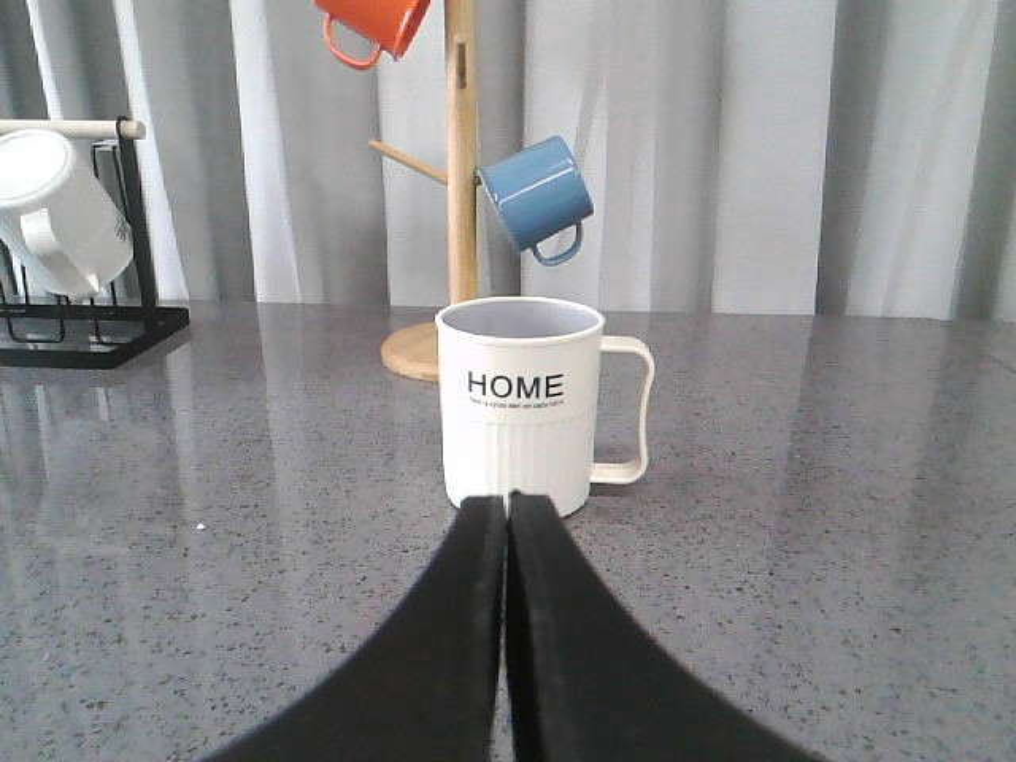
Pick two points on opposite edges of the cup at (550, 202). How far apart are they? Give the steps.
Real span ~ 6.7 cm
Edge pixels: (503, 223), (585, 187)
Apparent span = sqrt((585 - 503)**2 + (223 - 187)**2) = 90 px
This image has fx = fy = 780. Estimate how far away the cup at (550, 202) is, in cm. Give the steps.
Distance from the camera = focal length * real span / apparent span = 780 * 6.7 / 90 = 58.1 cm
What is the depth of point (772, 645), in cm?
30.0
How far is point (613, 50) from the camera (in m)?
0.676
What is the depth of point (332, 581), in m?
0.339
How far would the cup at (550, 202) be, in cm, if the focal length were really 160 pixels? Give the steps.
Distance from the camera = focal length * real span / apparent span = 160 * 6.7 / 90 = 11.9 cm
